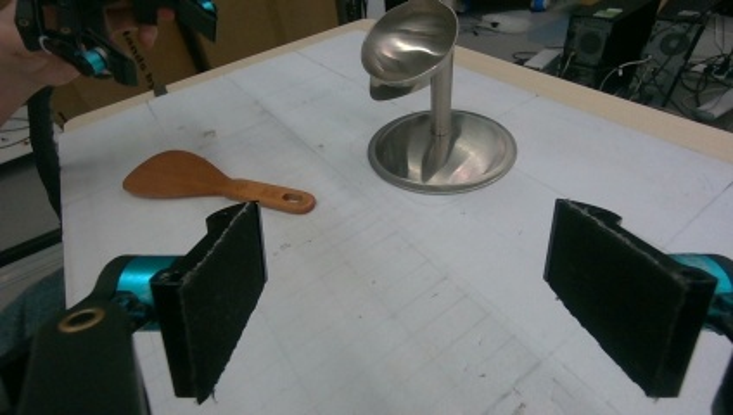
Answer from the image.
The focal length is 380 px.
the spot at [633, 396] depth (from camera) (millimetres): 197
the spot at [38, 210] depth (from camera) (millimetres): 1458
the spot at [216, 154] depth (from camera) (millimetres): 425
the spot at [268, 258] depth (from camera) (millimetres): 300
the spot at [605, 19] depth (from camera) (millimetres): 1313
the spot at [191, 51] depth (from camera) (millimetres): 1693
